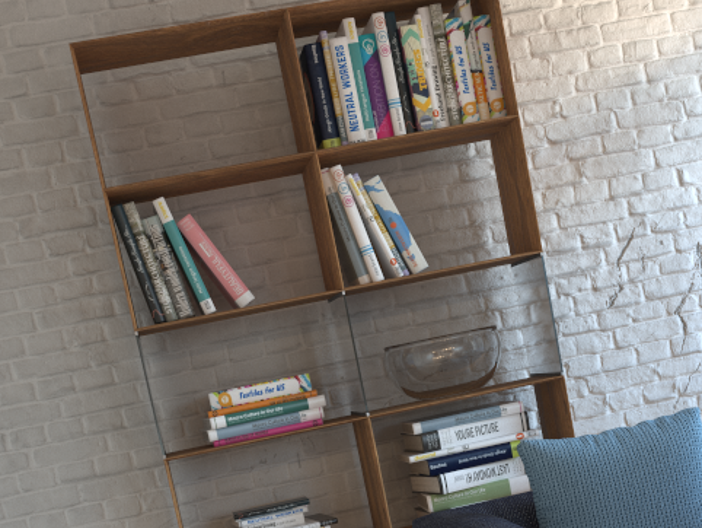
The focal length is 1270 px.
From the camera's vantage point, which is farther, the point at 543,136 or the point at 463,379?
the point at 543,136

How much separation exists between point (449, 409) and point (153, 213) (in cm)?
121

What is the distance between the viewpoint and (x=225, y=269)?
13.5ft

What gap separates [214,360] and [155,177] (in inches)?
24.9

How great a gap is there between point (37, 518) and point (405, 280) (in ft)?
4.85

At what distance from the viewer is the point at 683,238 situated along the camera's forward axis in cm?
468

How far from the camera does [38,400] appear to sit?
4307mm

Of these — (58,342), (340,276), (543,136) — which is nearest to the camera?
(340,276)

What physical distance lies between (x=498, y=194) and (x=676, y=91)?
743 mm

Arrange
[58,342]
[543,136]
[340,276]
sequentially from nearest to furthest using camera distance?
[340,276] → [58,342] → [543,136]

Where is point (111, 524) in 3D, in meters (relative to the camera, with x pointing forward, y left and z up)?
(4.30, 0.82, -0.88)

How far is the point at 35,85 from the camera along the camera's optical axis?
14.5 ft

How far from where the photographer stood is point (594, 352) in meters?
4.59

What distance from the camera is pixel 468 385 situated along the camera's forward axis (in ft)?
13.7

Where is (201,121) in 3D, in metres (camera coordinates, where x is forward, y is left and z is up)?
(4.48, 0.50, 0.46)

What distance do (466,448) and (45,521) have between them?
1.45m

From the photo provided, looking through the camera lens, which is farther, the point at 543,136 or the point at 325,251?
the point at 543,136

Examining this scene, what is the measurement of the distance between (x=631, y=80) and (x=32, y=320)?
223 cm

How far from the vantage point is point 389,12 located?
14.0ft

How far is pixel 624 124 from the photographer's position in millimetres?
4687

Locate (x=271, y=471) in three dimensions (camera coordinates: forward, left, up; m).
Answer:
(4.39, 0.28, -0.71)

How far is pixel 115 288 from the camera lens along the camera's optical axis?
4382 millimetres

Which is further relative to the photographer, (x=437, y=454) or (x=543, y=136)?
(x=543, y=136)
